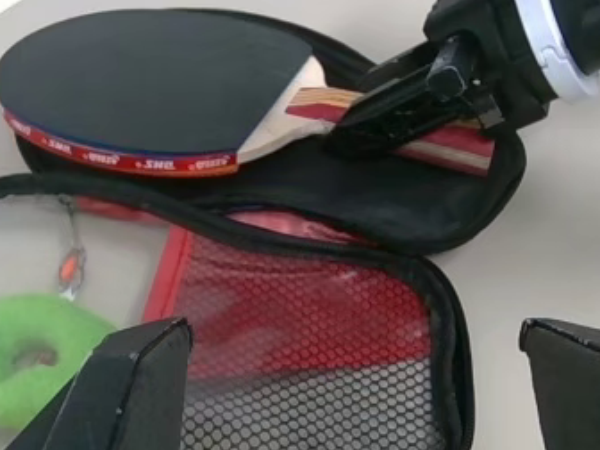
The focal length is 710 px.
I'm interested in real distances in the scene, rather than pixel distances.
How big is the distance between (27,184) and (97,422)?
0.237 meters

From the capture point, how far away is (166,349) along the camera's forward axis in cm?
8.6

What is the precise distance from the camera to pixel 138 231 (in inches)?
10.94

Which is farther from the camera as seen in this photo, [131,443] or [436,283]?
[436,283]

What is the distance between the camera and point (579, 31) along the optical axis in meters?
0.248

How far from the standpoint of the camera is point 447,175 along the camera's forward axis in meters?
0.294

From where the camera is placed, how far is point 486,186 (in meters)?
0.286

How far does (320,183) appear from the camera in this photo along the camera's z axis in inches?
11.55

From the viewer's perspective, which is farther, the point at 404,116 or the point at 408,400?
the point at 404,116

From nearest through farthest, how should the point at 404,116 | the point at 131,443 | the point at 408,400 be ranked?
1. the point at 131,443
2. the point at 408,400
3. the point at 404,116

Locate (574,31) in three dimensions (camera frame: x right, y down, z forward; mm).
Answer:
(95, -67, 249)

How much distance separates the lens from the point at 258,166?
0.987 ft

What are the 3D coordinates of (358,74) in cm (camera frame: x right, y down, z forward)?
(2.9, -7.5, 36.0)

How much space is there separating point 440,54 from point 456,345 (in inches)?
4.46

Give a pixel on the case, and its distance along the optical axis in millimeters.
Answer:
(320, 368), 220 millimeters

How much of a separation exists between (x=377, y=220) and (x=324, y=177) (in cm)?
3.6

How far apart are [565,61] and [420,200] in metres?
0.073

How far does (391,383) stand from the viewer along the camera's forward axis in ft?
0.700
